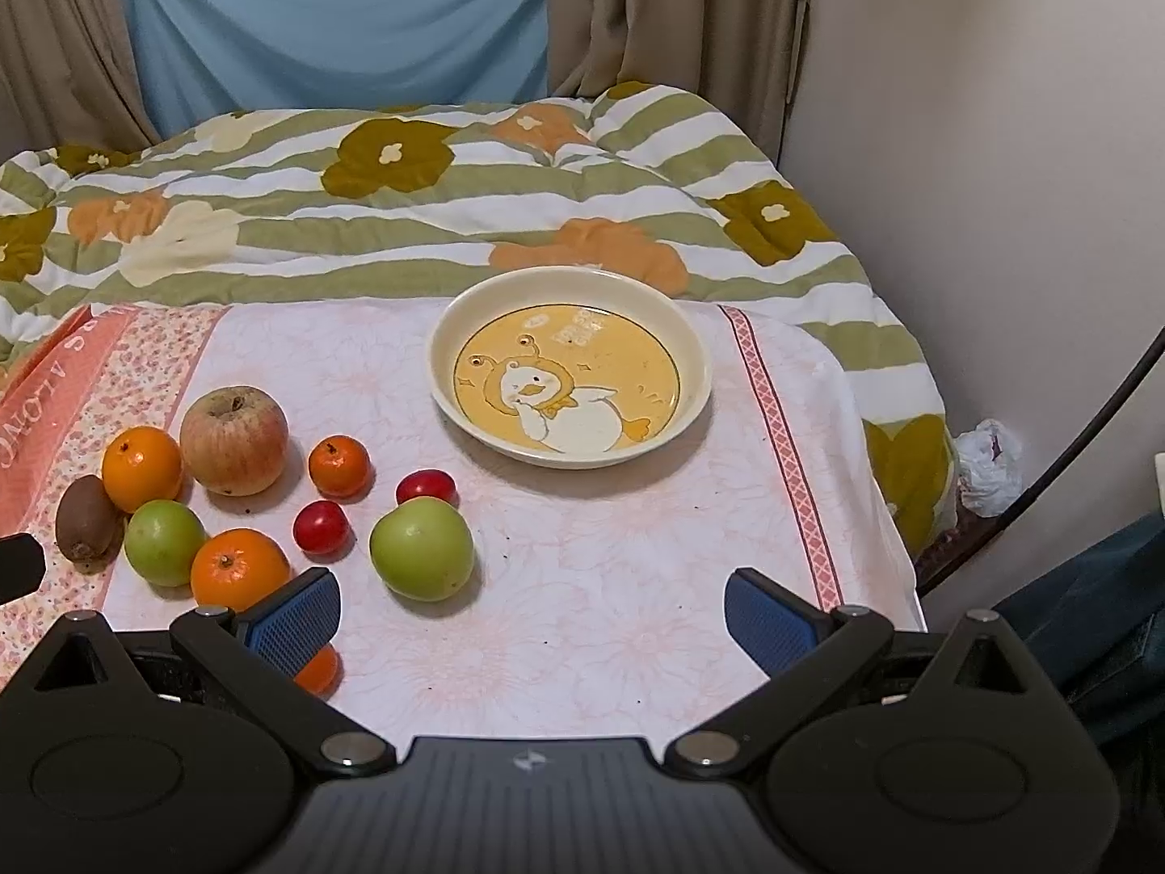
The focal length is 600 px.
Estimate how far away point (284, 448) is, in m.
0.352
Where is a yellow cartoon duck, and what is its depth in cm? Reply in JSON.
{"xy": [565, 417], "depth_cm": 40.3}
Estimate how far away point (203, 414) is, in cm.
32.7
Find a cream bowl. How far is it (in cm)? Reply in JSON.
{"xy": [548, 285], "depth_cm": 47.1}
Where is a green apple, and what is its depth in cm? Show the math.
Pixel: (422, 548)
Endpoints: (395, 508), (452, 594)
Span in the image = √((452 − 395)² + (594 − 508)²) = 103 px
Actual span ≈ 5.3 cm
Distance from the camera = focal length × actual span ÷ span in the image = 600 × 5.3 ÷ 103 = 30.9 cm
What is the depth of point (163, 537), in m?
0.295
